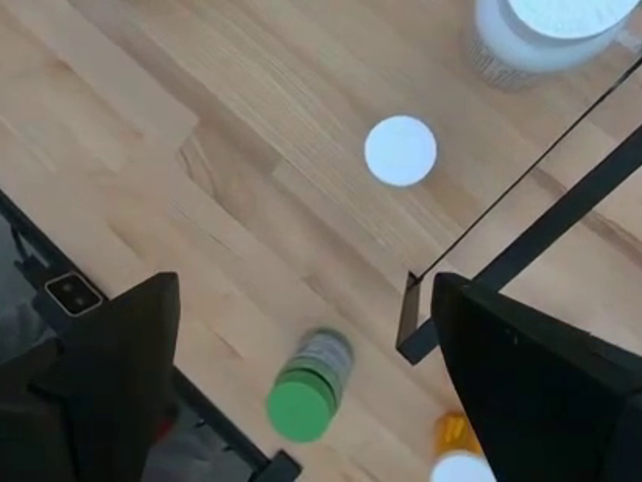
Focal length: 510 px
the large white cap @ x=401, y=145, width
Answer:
3.7 centimeters
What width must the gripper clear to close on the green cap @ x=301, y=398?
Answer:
4.3 centimeters
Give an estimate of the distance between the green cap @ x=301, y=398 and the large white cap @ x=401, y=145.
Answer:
18.1 centimeters
